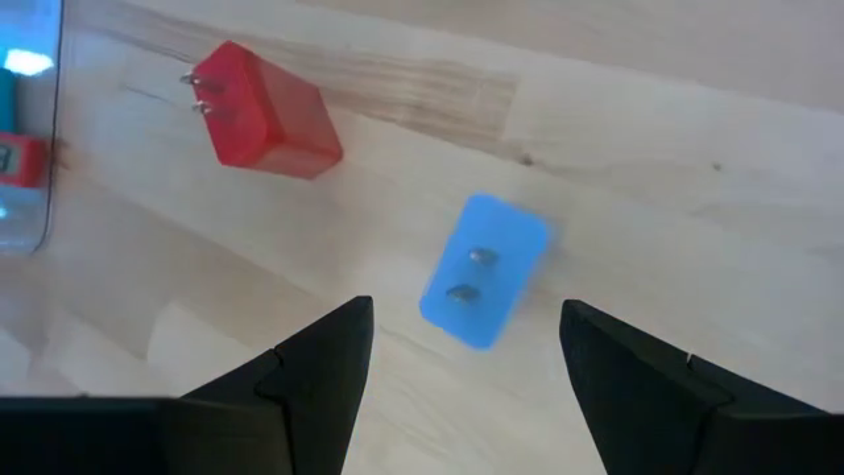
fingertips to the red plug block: 119mm.
